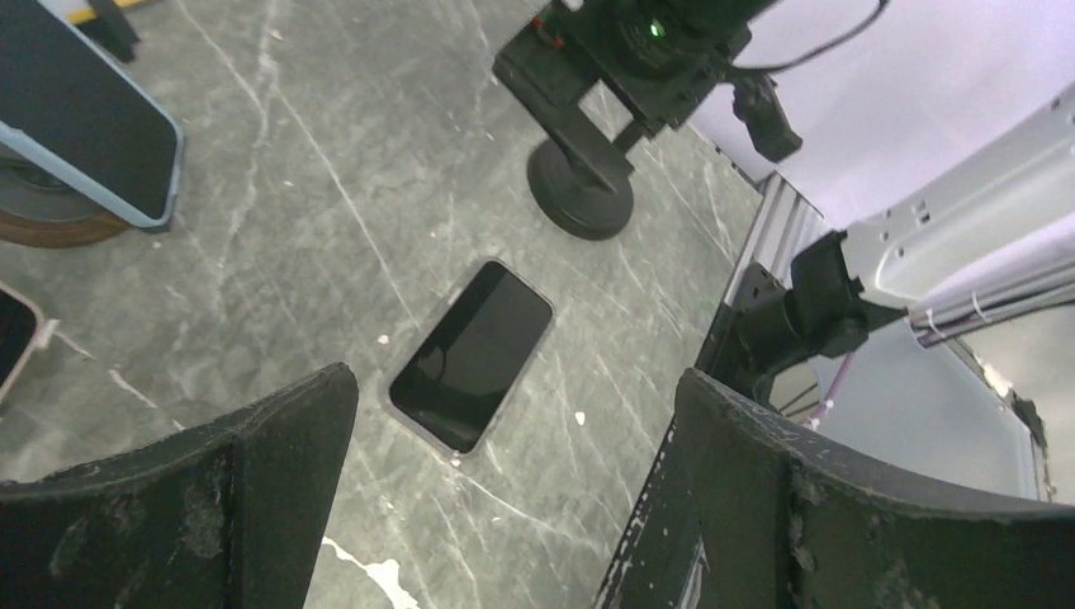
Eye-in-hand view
Prompt: Planning a pinch grasp: is the phone @ (449, 387) narrower than the 10 centimetres finger gap?
Response: yes

Prompt: Compute the depth of the phone @ (449, 387) in camera coordinates.
Response: 36.9 centimetres

